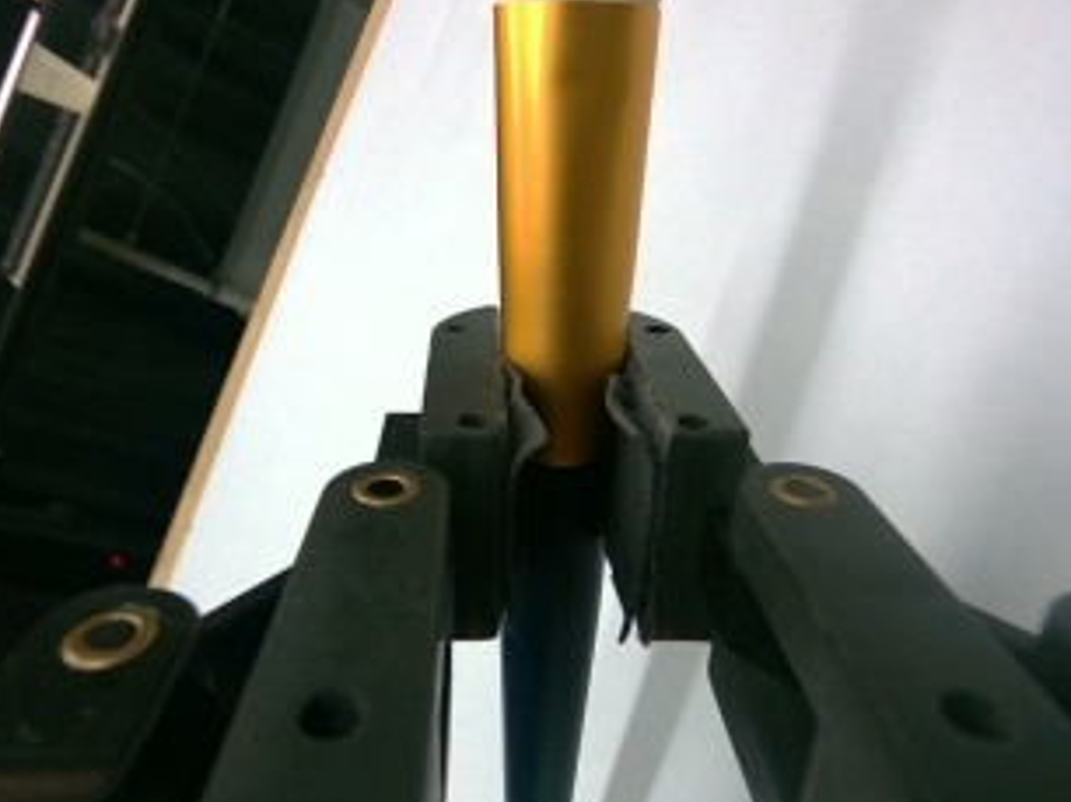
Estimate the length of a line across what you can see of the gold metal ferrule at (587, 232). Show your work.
True span ≈ 1.5 cm
Edge pixels: (502, 232), (635, 232)
Span in pixels = 635 - 502 = 133 px
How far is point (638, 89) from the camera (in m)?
0.078
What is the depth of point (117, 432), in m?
1.601
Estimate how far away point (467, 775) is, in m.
0.183
